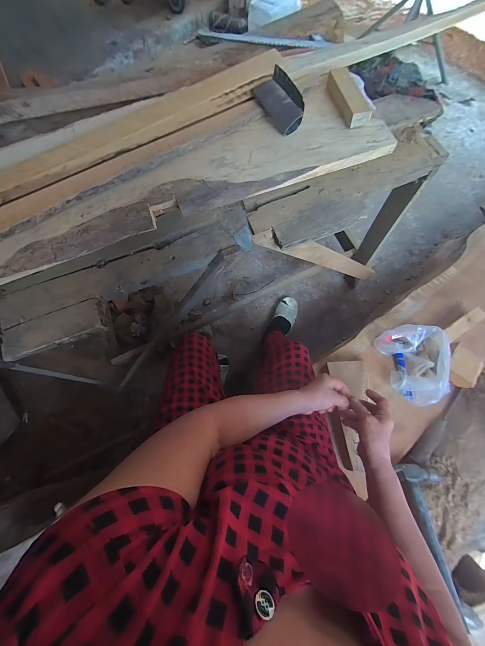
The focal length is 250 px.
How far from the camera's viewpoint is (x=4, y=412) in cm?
99.4

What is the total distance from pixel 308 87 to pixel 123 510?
2.293 feet

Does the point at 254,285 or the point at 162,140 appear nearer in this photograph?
the point at 162,140

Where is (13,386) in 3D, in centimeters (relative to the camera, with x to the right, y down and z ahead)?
(-94.2, 26.1, 103.5)

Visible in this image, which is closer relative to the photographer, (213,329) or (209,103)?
(209,103)

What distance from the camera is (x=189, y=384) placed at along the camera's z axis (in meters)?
0.533

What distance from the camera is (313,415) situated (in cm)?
50.9

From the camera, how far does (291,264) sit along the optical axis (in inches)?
47.48

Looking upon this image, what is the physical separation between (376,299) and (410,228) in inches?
18.22

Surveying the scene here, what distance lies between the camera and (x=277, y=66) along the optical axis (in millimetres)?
447

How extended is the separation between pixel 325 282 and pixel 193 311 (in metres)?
0.613

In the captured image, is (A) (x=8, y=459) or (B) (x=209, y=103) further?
(A) (x=8, y=459)

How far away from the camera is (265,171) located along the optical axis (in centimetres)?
42.5

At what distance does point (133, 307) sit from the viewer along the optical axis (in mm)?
1076

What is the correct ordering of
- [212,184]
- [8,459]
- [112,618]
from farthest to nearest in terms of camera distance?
[8,459], [212,184], [112,618]

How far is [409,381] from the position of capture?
0.636 meters

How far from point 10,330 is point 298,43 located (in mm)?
899

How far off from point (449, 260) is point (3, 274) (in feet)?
4.075

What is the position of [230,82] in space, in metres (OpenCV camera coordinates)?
(-0.022, -0.432, 0.450)

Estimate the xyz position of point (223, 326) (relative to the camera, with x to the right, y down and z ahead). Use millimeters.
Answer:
(-82, 17, 1106)

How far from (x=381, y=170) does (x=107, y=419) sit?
123.7cm

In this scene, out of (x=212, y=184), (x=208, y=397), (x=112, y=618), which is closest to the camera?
(x=112, y=618)

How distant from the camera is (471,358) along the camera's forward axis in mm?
656
